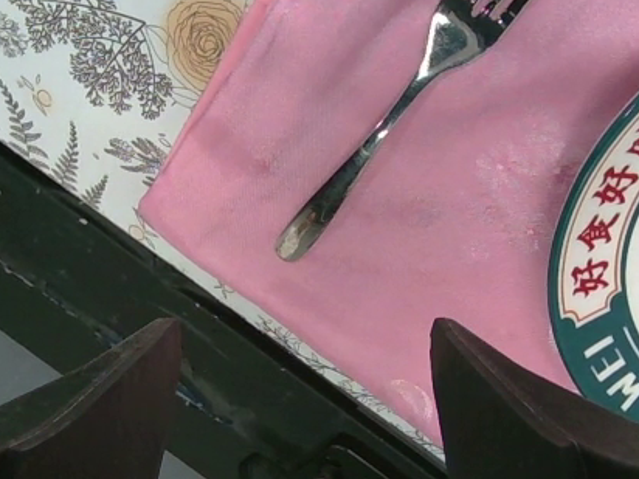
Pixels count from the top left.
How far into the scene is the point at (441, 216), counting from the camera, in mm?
About 235 mm

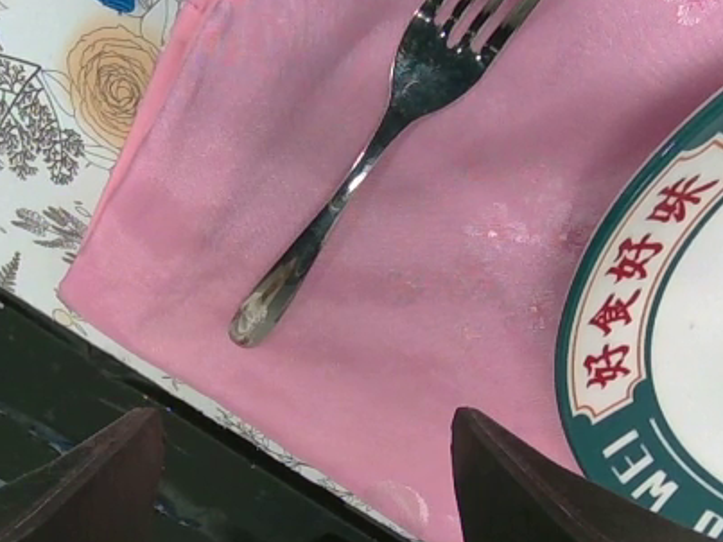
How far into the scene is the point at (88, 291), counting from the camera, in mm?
About 246 mm

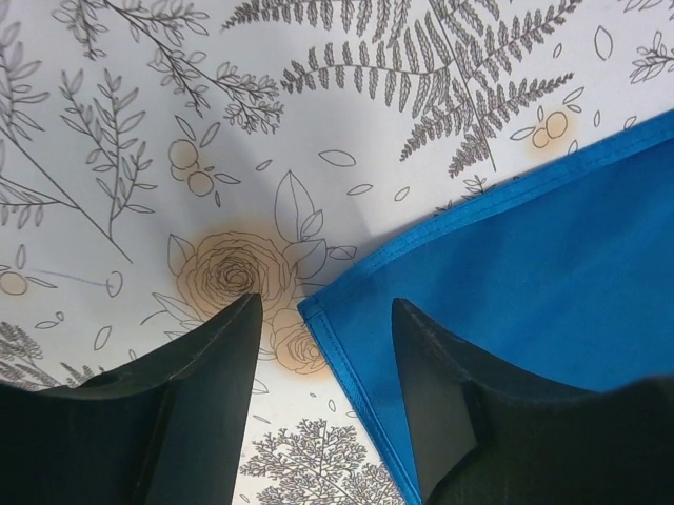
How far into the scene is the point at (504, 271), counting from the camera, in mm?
About 163 mm

